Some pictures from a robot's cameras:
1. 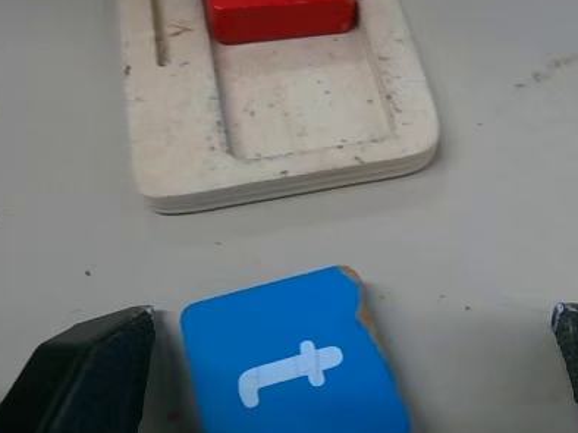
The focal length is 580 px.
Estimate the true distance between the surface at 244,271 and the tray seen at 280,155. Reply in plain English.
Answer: Around 0.025 metres.
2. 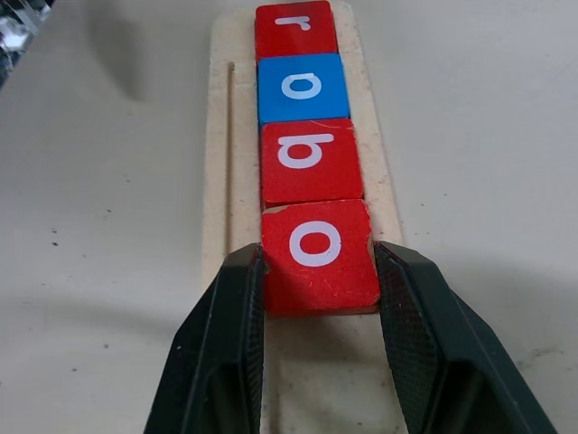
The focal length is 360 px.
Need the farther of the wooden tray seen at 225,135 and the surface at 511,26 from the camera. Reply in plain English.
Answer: The surface at 511,26 is farther.
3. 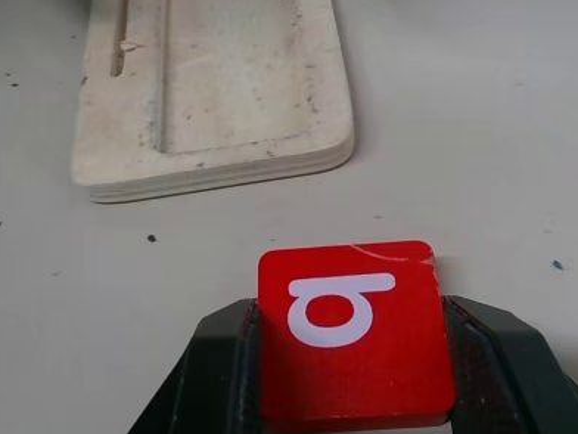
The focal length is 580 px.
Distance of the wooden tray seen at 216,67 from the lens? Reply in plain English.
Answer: I'd estimate 0.143 metres.
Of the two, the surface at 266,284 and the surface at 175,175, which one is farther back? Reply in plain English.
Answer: The surface at 175,175, it's more distant.
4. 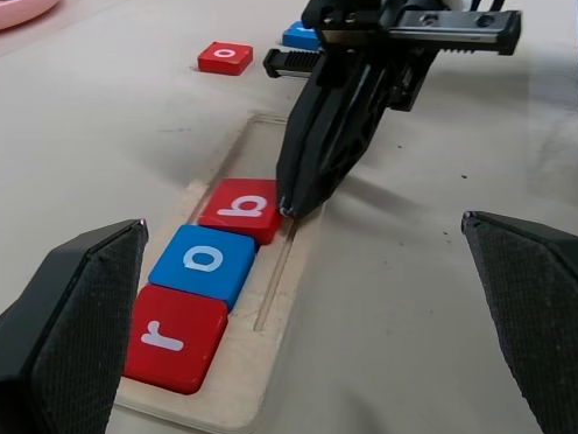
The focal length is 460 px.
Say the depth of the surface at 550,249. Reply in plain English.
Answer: Maybe 0.077 metres.
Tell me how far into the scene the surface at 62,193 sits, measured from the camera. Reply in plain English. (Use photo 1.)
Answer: 0.114 metres.
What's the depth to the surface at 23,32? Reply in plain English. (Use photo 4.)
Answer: That's 0.366 metres.
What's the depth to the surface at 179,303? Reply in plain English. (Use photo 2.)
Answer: About 0.106 metres.
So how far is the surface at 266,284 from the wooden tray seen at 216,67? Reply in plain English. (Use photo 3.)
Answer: The distance is about 0.065 metres.
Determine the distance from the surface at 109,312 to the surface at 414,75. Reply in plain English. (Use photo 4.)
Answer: Roughly 0.172 metres in a straight line.
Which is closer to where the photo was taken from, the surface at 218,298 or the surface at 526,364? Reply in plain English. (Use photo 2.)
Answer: The surface at 218,298, I think.
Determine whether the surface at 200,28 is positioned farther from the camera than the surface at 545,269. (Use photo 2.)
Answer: yes
